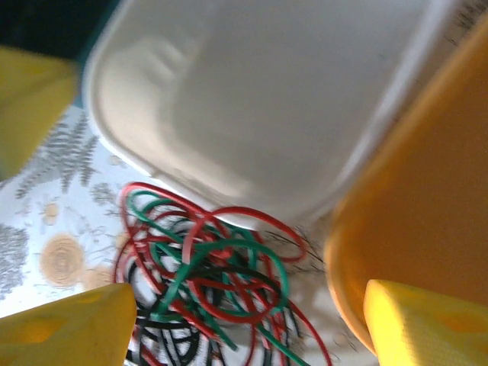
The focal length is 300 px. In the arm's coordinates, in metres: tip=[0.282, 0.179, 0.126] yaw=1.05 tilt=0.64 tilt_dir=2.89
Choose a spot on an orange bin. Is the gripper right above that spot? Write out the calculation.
Orange bin: pixel (420, 213)
Going straight down, the gripper lands at: (277, 267)
Error right in the image ≈ 0.090 m
Error up in the image ≈ 0.030 m
Image right, in the arm's axes = (cos(yaw), sin(yaw)) = (cos(1.05), sin(1.05)) = (0.498, 0.867)
Image up, in the arm's axes = (-sin(yaw), cos(yaw)) = (-0.867, 0.498)
Move = error right × image right + error up × image up = 0.090 × (0.498, 0.867) + 0.030 × (-0.867, 0.498) = (0.019, 0.093) m
Goal = tip + move = (0.282, 0.179) + (0.019, 0.093) = (0.301, 0.272) m
Length of the move = √(0.019² + 0.093²) = 0.095 m
Lined up (within 0.02 m)? 0.095 ≥ 0.02, so no
